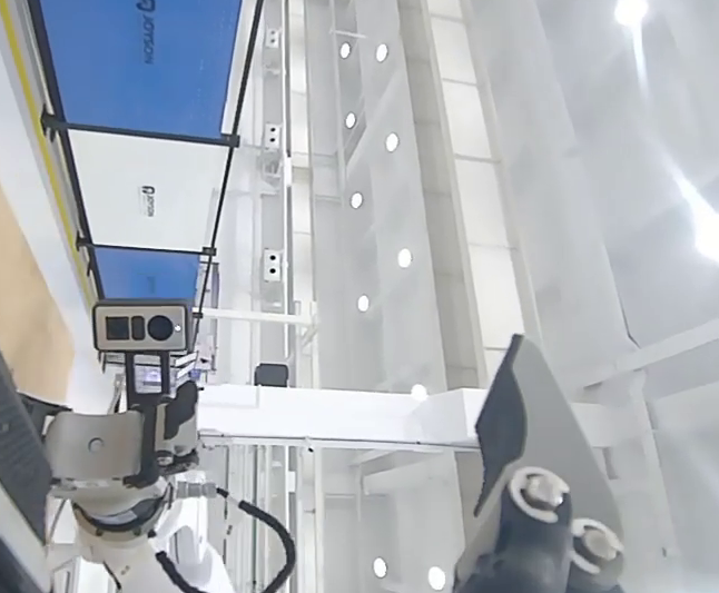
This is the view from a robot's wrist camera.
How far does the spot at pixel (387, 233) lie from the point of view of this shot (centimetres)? Close to 860.4 cm.
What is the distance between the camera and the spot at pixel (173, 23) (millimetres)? I'd say 2516 mm.
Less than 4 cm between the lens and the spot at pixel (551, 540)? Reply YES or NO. NO
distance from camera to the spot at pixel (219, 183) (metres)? Roughly 3.723 m from the viewpoint.
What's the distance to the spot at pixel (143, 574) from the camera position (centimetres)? About 33.8 cm.
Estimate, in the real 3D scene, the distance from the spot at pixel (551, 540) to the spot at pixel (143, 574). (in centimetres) About 35.4 cm, straight-line.
